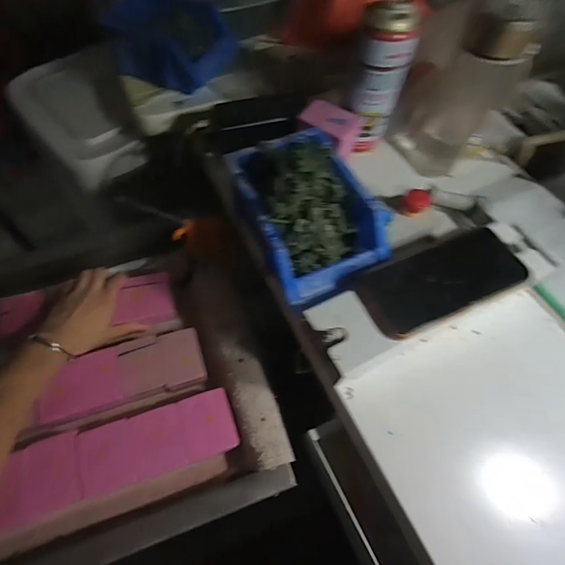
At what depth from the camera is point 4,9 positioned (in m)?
1.747

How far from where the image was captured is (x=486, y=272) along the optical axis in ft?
1.219

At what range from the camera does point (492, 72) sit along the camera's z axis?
16.41 inches

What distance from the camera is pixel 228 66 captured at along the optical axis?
0.589 meters

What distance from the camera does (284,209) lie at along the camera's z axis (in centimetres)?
36.1

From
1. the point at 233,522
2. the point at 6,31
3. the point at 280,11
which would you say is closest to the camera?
the point at 280,11

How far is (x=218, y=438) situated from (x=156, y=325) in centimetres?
18.2

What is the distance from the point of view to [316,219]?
1.218ft

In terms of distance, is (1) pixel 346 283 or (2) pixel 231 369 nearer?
(1) pixel 346 283

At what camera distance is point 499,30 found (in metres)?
0.380

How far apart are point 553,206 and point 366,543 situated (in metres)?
0.455

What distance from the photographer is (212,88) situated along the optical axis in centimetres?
56.2

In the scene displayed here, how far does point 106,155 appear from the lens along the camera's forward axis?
593mm

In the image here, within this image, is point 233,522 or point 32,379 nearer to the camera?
point 32,379

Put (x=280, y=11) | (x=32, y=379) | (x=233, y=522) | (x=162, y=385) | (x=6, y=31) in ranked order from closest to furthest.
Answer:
(x=32, y=379) → (x=162, y=385) → (x=280, y=11) → (x=233, y=522) → (x=6, y=31)

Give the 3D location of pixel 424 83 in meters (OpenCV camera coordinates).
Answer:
(0.180, -0.255, 0.490)

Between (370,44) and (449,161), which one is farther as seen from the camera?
(449,161)

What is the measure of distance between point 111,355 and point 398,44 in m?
0.487

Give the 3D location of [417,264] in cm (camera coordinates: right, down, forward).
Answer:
(13.2, -1.7, 37.2)

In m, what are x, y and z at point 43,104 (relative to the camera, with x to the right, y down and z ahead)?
(-0.417, -0.308, 0.603)

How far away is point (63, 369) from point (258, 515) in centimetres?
53.0

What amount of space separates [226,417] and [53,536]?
201 millimetres

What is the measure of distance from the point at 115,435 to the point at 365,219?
0.364 metres
